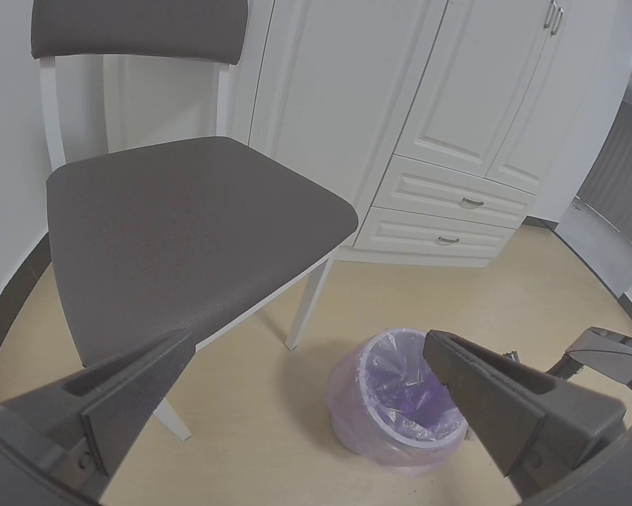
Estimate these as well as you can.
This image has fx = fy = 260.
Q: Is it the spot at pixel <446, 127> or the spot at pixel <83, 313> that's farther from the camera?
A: The spot at pixel <446, 127>
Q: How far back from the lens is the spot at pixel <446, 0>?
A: 38.8cm
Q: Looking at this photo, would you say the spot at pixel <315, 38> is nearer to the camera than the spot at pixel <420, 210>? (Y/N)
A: Y
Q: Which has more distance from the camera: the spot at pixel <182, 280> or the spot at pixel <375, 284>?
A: The spot at pixel <375, 284>
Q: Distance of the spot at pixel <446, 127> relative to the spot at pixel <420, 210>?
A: 29.3cm
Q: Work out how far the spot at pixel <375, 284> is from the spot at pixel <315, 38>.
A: 79.0cm
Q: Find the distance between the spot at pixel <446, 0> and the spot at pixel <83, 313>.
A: 86.1cm
